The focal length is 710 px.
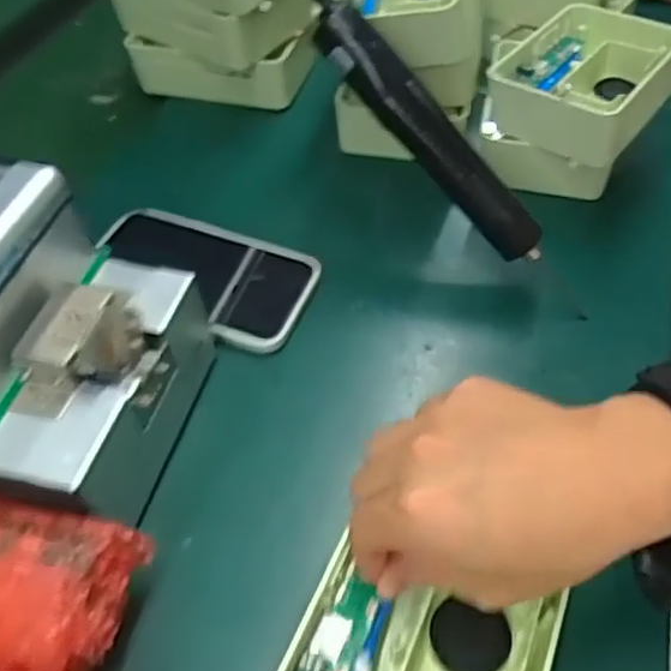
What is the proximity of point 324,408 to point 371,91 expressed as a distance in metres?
0.199

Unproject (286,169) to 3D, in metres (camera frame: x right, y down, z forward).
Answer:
(-0.042, -0.145, 0.618)

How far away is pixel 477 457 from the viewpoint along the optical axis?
0.300m

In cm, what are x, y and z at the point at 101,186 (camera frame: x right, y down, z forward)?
(-19.6, -13.0, 62.9)

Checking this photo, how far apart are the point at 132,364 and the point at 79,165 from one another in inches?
12.61

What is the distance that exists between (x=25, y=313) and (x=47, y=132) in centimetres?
33.7

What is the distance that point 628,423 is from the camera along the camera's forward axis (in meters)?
0.300

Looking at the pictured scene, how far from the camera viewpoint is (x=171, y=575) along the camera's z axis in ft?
1.309

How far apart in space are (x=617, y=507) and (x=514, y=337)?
21.4cm

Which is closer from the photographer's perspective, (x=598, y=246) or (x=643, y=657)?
(x=643, y=657)

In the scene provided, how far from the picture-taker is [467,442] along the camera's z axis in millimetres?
307

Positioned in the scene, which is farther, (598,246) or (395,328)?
(598,246)

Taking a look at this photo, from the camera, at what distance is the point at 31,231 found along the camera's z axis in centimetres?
35.6

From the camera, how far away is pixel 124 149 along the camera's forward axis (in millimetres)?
629

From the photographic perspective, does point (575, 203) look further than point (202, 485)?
Yes

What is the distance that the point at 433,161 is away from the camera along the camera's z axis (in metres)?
0.450

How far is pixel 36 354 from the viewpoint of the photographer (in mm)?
357

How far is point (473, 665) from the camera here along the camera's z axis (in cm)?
36.0

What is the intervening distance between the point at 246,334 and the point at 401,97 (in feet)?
0.585

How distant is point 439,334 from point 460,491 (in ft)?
0.653

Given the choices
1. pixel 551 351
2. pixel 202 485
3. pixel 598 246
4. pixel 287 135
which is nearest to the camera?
pixel 202 485

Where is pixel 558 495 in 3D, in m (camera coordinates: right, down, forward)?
(0.089, 0.062, 0.287)

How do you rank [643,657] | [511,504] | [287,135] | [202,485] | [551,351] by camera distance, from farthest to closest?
1. [287,135]
2. [551,351]
3. [202,485]
4. [643,657]
5. [511,504]
